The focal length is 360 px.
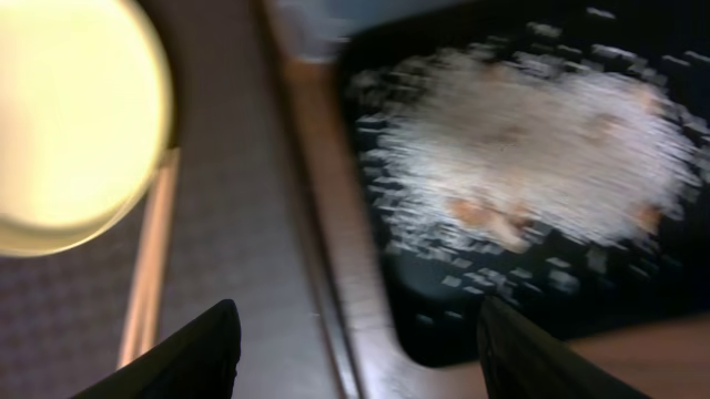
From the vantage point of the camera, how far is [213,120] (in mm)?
235

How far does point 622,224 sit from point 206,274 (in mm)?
265

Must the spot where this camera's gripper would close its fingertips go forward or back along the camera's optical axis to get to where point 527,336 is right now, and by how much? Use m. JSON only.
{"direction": "back", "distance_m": 0.024}

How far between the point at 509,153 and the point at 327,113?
11.5 cm

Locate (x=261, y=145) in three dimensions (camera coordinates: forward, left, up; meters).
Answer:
(0.233, 0.059, 0.034)

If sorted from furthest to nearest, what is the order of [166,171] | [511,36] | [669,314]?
[166,171], [511,36], [669,314]

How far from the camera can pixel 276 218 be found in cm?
23.4

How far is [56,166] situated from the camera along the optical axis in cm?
23.9

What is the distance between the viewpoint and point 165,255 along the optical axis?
0.240 metres

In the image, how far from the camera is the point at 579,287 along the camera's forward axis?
0.724 feet

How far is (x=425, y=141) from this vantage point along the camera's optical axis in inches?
8.82

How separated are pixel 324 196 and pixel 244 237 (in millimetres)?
59

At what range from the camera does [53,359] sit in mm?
249

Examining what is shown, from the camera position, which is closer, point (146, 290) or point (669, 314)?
point (669, 314)

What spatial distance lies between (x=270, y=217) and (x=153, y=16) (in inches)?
6.06

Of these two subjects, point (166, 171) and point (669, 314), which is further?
point (166, 171)

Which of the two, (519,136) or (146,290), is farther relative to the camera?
(146,290)

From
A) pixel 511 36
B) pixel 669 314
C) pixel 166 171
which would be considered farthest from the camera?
pixel 166 171

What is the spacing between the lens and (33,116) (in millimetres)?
238

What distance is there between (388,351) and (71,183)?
23.9cm

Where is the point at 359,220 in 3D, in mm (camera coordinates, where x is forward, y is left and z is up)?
(232, -5, -14)

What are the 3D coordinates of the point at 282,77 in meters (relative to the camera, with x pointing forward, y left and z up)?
(0.232, 0.045, 0.078)

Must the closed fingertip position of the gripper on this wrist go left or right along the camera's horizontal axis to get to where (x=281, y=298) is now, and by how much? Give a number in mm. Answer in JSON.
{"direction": "left", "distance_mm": 46}

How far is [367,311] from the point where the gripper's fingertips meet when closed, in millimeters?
146

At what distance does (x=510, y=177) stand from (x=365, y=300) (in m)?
0.120

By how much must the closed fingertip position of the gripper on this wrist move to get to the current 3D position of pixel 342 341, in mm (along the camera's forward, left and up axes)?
(141, 6, -60)

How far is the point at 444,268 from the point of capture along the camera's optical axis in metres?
0.227
